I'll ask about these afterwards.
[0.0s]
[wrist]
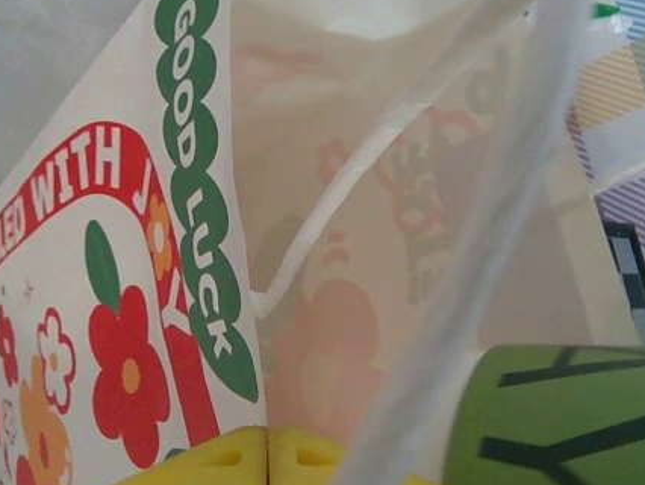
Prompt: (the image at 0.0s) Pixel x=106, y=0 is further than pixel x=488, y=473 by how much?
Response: approximately 0.301 m

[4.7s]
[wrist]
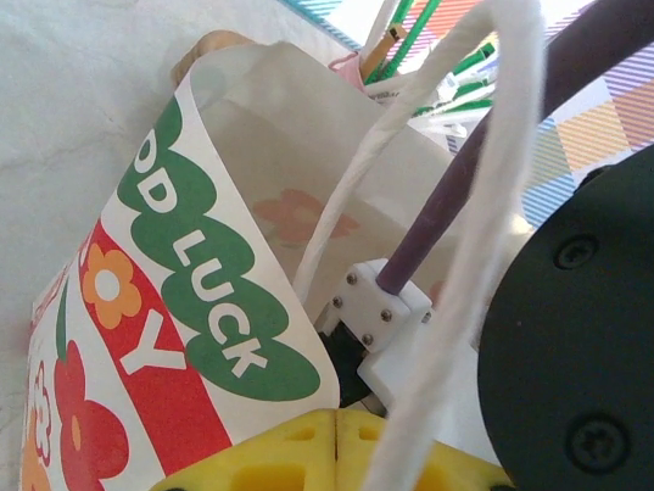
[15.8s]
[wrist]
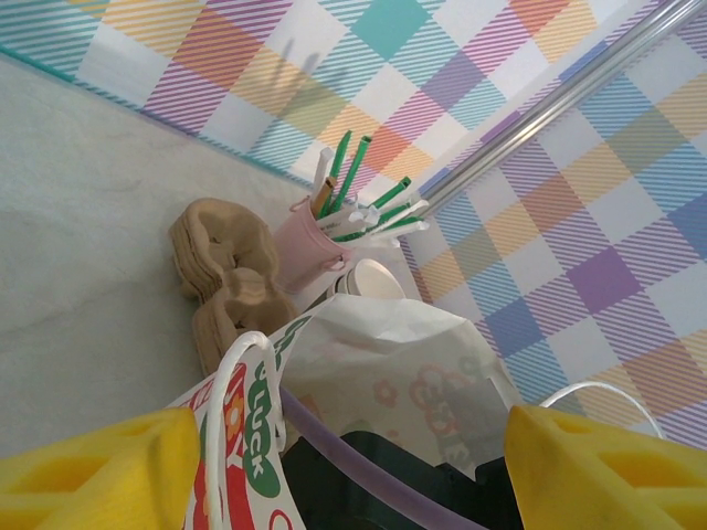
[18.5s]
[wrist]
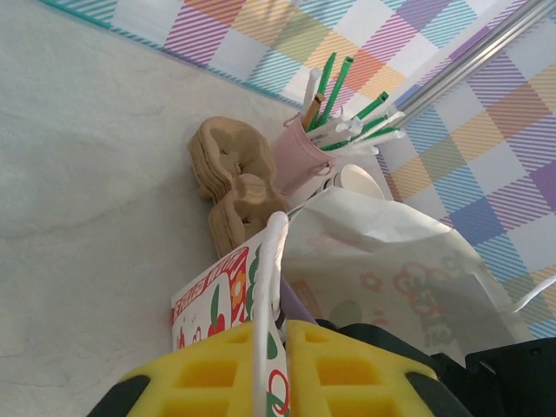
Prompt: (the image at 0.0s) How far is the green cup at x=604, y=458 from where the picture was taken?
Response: approximately 0.096 m

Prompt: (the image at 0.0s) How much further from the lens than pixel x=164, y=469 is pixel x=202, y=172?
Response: approximately 0.038 m

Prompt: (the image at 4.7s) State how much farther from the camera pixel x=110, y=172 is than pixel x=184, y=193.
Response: approximately 0.238 m

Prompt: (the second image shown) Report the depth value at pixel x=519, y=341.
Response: approximately 0.061 m

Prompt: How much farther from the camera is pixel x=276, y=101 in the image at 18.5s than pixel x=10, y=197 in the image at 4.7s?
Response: 0.437 m

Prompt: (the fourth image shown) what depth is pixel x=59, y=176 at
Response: approximately 0.368 m

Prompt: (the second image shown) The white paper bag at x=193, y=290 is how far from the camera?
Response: approximately 0.116 m

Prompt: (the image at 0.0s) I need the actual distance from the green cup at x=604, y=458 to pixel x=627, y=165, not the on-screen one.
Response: approximately 0.799 m

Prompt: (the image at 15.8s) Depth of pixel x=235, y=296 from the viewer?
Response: approximately 0.427 m

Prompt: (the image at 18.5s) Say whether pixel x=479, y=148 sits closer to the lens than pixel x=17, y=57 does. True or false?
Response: false

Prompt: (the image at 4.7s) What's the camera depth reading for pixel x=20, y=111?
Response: approximately 0.325 m

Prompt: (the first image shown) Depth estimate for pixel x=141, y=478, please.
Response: approximately 0.072 m

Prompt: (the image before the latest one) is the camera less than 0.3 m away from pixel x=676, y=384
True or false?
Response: false

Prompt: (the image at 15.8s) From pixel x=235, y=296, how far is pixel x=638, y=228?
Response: approximately 0.665 m

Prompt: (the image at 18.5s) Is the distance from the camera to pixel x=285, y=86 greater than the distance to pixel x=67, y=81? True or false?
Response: true

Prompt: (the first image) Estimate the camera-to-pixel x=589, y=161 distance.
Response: approximately 0.838 m

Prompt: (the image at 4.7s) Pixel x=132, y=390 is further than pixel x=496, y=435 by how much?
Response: approximately 0.066 m

